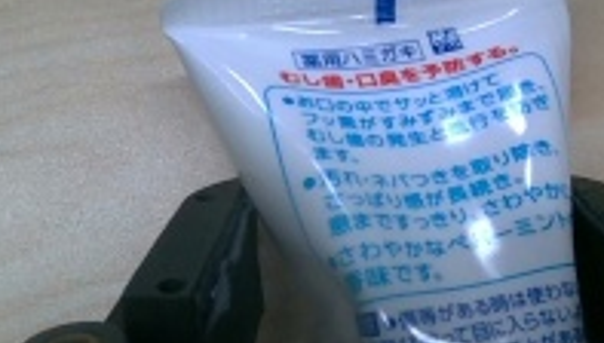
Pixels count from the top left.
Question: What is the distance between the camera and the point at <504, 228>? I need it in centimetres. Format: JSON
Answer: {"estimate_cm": 8.0}

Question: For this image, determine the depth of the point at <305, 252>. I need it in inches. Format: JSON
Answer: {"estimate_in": 3.4}

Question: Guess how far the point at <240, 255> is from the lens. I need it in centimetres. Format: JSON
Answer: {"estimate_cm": 8.2}

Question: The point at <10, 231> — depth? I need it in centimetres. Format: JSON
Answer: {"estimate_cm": 11.2}

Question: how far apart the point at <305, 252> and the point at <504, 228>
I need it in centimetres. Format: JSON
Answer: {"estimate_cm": 2.5}

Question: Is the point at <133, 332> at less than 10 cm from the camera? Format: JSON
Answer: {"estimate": true}

